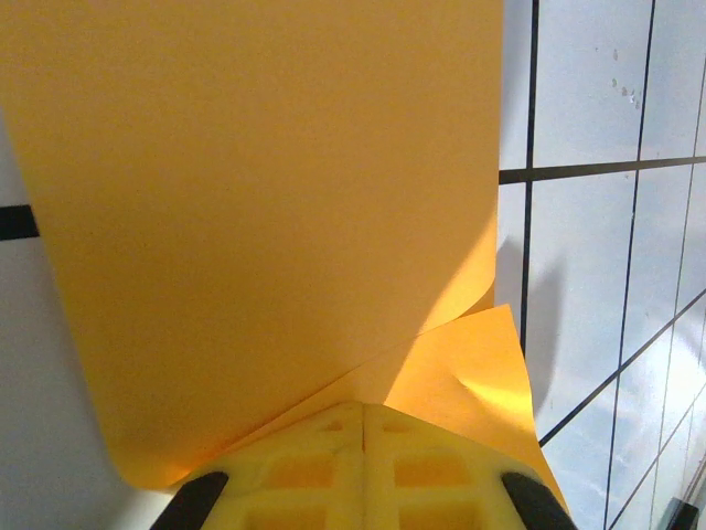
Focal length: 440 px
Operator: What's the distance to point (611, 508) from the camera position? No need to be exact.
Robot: Roughly 0.24 meters
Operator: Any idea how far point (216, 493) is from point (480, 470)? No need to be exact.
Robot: Roughly 0.04 meters
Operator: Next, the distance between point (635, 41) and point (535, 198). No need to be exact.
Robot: Roughly 0.10 meters
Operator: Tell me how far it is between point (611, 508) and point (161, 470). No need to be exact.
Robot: Roughly 0.27 meters
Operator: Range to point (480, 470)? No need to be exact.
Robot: Roughly 0.06 meters
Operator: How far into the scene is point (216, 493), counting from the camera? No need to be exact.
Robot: Roughly 0.06 meters
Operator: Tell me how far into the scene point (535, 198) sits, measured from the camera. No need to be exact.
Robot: Roughly 0.14 meters
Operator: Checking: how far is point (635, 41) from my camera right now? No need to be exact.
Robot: Roughly 0.17 meters
